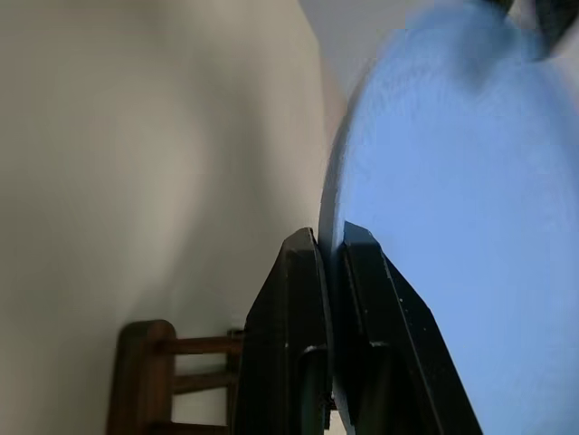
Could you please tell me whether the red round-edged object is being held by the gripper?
It's held, but it's blue, not red.
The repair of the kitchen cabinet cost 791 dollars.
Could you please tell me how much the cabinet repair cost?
791 dollars
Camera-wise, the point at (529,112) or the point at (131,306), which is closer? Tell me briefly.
the point at (529,112)
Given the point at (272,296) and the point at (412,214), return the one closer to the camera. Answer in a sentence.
The point at (272,296) is nearer the lens.
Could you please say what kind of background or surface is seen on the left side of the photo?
There is a plain, pale beige surface with soft shadows.
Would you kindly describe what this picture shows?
A black gripper holds the edge of a light blue, rounded object, with a brown wooden item with bars near a pale surface below.
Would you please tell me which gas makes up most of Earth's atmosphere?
Nitrogen
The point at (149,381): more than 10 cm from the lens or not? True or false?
True.
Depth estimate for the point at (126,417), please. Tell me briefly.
Approximately 16.9 cm.
